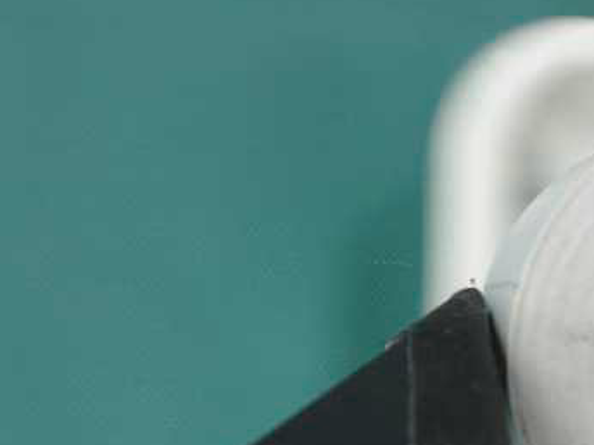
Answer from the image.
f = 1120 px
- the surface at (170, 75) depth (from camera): 252 millimeters
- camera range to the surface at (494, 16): 272 millimeters
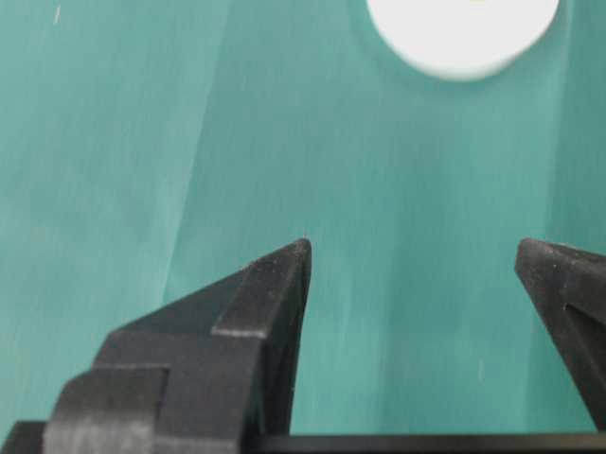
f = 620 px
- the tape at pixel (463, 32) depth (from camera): 234 millimeters
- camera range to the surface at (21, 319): 213 millimeters
